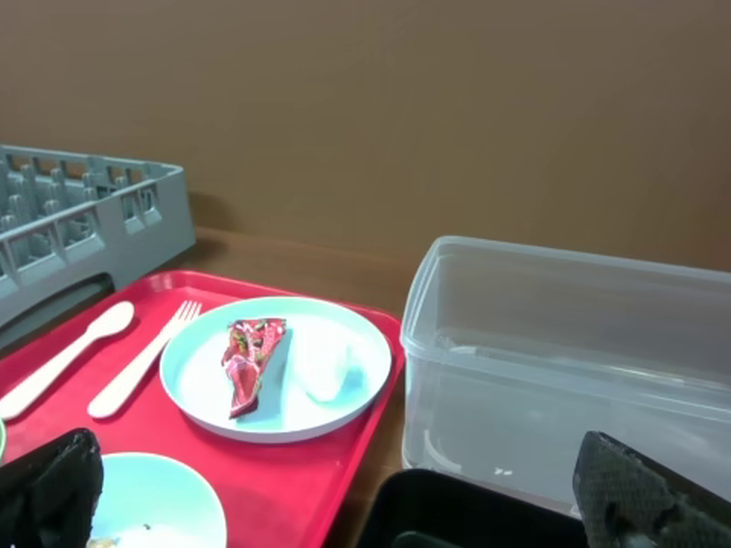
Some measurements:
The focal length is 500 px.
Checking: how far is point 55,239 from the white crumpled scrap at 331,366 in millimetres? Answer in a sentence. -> The actual distance between point 55,239 and the white crumpled scrap at 331,366 is close to 287 millimeters.
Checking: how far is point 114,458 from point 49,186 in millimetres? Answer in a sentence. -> The actual distance between point 114,458 and point 49,186 is close to 565 millimeters.
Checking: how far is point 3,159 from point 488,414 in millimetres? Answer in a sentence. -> The actual distance between point 3,159 and point 488,414 is close to 785 millimeters.
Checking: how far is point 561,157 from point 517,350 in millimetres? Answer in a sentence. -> The actual distance between point 561,157 and point 517,350 is close to 228 millimeters.
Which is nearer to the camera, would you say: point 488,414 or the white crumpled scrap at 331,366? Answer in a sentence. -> In the comparison between point 488,414 and the white crumpled scrap at 331,366, the closer to the camera is point 488,414.
